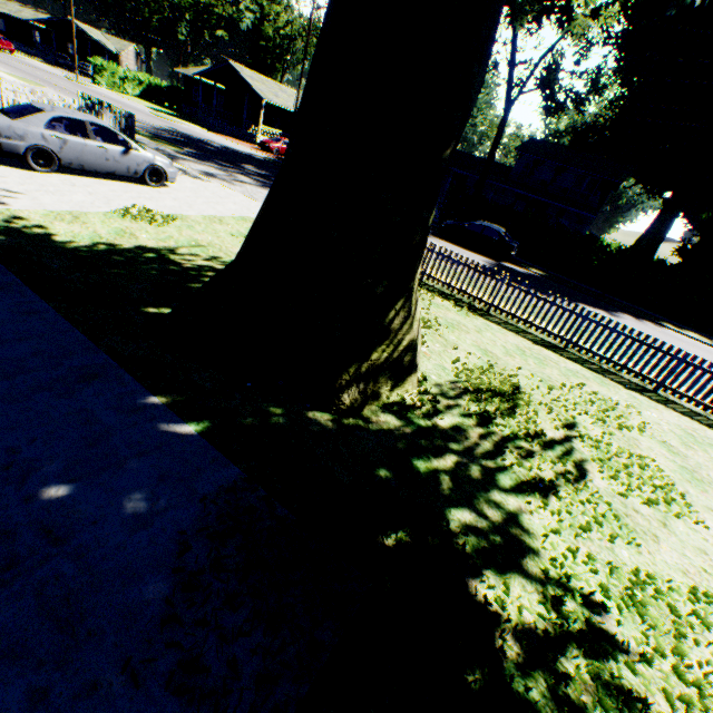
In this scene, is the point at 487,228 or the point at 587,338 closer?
the point at 587,338

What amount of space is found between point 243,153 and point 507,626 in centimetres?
3440

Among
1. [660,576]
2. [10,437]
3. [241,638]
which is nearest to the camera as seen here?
[241,638]

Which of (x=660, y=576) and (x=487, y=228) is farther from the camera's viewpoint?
(x=487, y=228)

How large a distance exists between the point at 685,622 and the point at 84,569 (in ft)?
19.3

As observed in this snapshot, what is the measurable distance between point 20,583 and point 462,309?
10.7 m

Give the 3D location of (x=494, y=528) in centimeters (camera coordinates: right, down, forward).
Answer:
(161, 202, 418)

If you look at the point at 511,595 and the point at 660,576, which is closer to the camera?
the point at 511,595

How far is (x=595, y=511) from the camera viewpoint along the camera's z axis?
4902 millimetres

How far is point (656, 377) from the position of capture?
9.88 metres

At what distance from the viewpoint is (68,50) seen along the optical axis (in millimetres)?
61469

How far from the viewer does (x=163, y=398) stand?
14.3 ft

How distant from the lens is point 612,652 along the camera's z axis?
3299 mm

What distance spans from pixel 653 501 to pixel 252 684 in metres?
6.06

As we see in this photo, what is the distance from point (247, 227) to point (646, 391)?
12.7 metres

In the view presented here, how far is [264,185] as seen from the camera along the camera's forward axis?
63.1 feet

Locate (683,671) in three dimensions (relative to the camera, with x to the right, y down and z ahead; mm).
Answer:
(3106, 2990, 3387)

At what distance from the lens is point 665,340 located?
16.3 metres

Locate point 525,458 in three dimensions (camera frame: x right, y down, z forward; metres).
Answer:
(2.61, 1.58, 5.52)

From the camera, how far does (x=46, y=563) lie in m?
2.65

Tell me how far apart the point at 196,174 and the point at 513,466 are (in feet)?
58.8

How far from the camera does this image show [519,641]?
10.4 feet

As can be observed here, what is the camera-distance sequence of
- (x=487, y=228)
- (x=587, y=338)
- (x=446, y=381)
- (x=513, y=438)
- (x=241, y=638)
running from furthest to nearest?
(x=487, y=228), (x=587, y=338), (x=446, y=381), (x=513, y=438), (x=241, y=638)
